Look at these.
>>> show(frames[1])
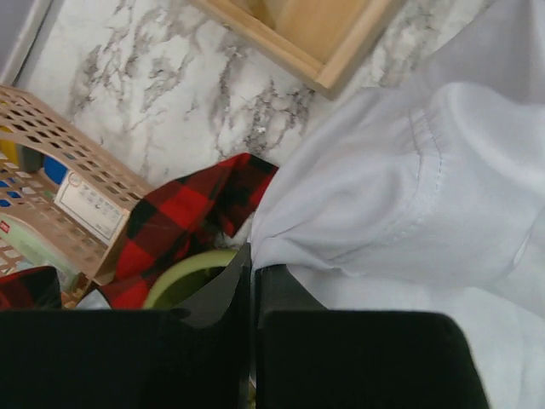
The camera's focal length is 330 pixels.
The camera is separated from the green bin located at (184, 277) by 22.2cm.
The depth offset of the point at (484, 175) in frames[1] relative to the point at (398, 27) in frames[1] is -20.0cm.
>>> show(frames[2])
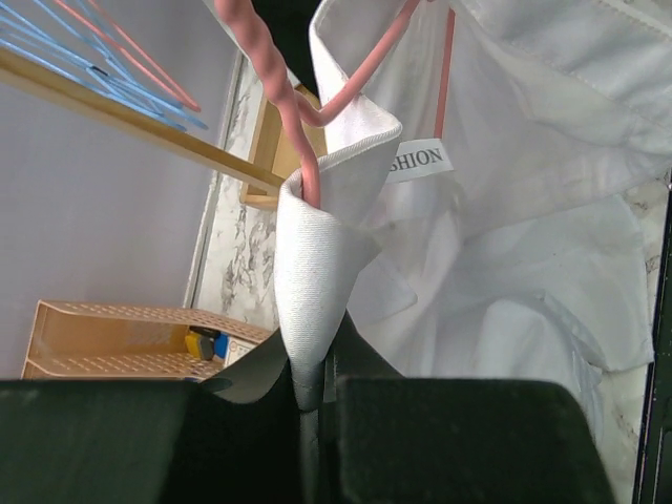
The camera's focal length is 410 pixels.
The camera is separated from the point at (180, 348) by 75.5cm.
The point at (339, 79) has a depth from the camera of 11.8cm.
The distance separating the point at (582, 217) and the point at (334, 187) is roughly 44.6cm.
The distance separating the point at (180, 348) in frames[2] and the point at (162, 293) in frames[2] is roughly 11.1cm.
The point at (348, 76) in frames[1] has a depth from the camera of 33.4cm.
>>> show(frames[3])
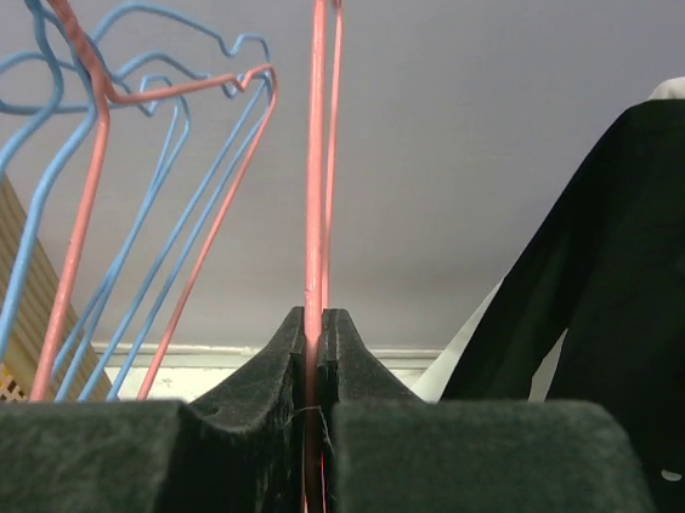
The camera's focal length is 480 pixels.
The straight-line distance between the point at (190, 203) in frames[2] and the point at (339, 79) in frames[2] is 75.6cm.
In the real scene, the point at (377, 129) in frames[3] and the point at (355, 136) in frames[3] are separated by 2.3cm, point to point.
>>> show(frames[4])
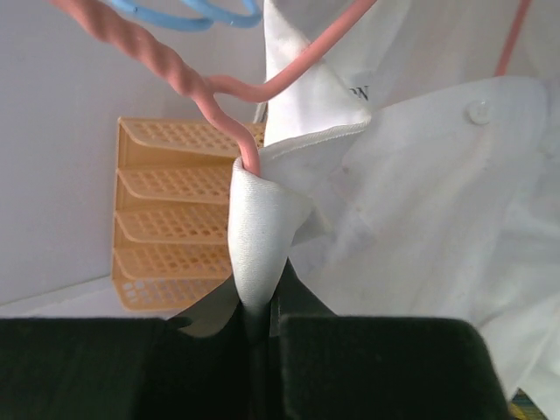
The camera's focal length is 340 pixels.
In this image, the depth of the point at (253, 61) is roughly 62.2cm.
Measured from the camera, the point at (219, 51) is 57.2cm away.
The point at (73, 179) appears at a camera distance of 54.4cm.
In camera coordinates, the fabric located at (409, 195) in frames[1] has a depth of 12.6cm.
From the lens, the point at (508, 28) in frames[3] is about 41.6cm away.
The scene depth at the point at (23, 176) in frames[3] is 51.4cm.
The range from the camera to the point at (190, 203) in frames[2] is 81.1cm.
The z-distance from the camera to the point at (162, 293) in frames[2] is 78.0cm.
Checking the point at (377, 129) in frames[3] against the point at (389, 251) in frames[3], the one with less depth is the point at (377, 129) in frames[3].
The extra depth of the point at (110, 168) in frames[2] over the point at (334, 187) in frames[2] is 57.2cm.
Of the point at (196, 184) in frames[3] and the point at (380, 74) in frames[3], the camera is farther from the point at (196, 184) in frames[3].
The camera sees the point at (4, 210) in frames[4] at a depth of 50.6cm.
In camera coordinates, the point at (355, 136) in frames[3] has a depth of 48.1cm.
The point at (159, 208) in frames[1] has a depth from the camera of 32.6cm.
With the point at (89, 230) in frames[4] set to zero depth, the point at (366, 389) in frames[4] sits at -58.2cm.
